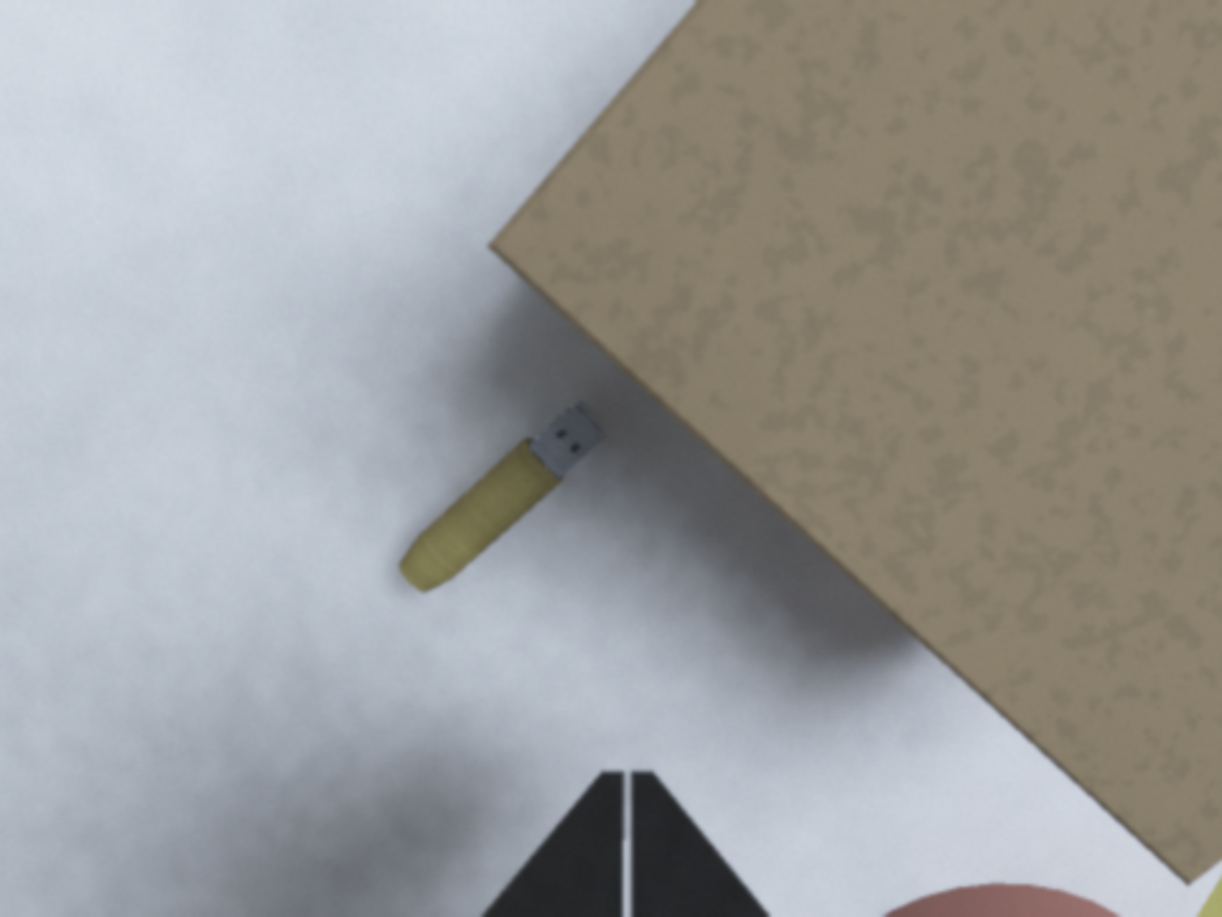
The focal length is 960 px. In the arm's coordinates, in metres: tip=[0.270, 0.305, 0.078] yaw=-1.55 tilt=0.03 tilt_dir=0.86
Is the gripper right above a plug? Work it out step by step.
Plug: pixel (500, 497)
Spot straight below the gripper: (634, 644)
Error right in the picture ~ -0.024 m
Error up in the picture ~ 0.034 m
Picture right, in the arm's axes = (cos(yaw), sin(yaw)) = (cos(-1.55), sin(-1.55)) = (0.021, -1.000)
Picture up, in the arm's axes = (-sin(yaw), cos(yaw)) = (1.000, 0.021)
Move = error right * picture right + error up * picture up = -0.024 * (0.021, -1.000) + 0.034 * (1.000, 0.021) = (0.033, 0.025) m
Goal = tip + move = (0.270, 0.305) + (0.033, 0.025) = (0.303, 0.330) m
Distance to move = sqrt(0.033**2 + 0.025**2) = 0.041 m
Lined up (within 0.02 m)? 0.041 >= 0.02, so no
